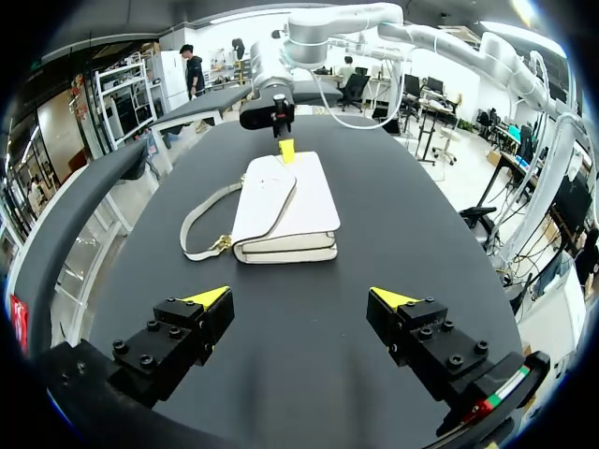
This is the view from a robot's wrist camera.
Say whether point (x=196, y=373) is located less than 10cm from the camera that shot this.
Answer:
no
